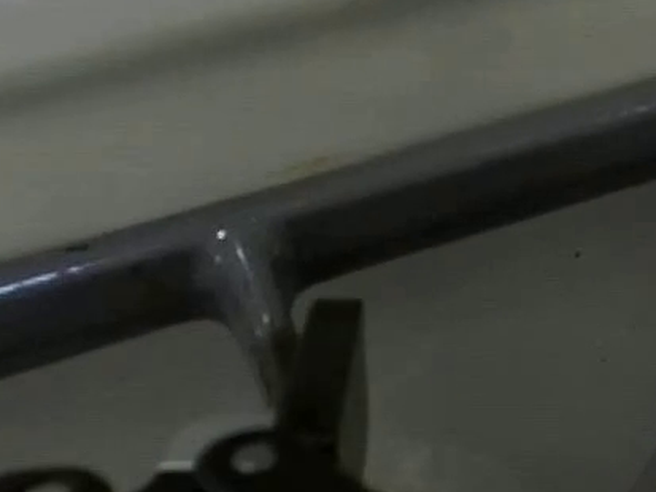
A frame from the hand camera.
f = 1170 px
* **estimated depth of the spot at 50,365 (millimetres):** 229
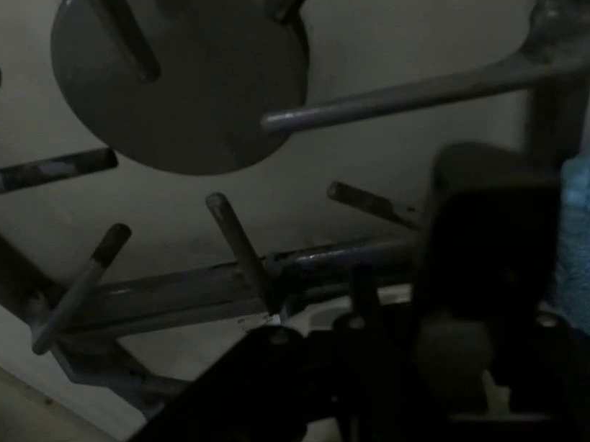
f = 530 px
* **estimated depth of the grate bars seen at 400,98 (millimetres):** 149
